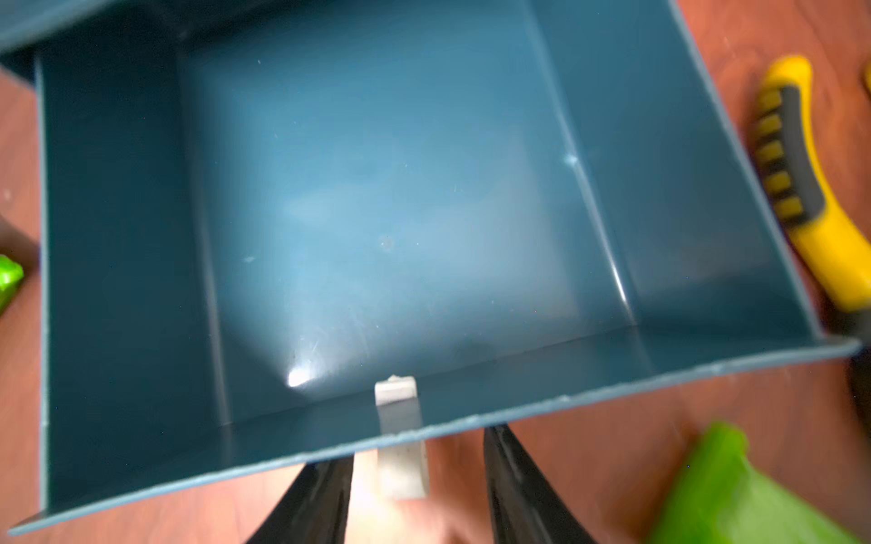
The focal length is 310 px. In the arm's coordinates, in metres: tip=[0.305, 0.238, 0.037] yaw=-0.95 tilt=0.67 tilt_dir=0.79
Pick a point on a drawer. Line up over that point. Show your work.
Drawer: at (118, 236)
Spot straight below the gripper: (435, 421)
Offset right in the image: about -0.112 m
Offset up in the image: about 0.063 m
Image right, in the arm's axes = (cos(yaw), sin(yaw)) = (cos(-0.95), sin(-0.95)) = (0.582, -0.813)
Image up, in the arm's axes = (-sin(yaw), cos(yaw)) = (0.813, 0.582)
Move = offset right * image right + offset up * image up = -0.112 * (0.582, -0.813) + 0.063 * (0.813, 0.582) = (-0.014, 0.128) m
New position = tip + move = (0.305, 0.238) + (-0.014, 0.128) = (0.291, 0.366) m
Length of the move = sqrt((-0.014)^2 + 0.128^2) = 0.129 m
Lined up already (within 0.02 m)? 0.129 >= 0.02, so no
